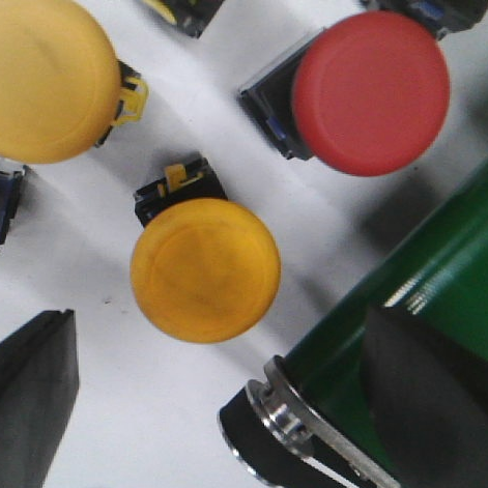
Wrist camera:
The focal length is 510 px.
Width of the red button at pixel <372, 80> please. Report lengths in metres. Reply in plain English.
Best guess: 0.038 m.
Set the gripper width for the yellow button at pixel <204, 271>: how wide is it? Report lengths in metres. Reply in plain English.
I'd say 0.038 m.
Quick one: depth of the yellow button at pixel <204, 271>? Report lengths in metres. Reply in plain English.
Its depth is about 0.127 m.
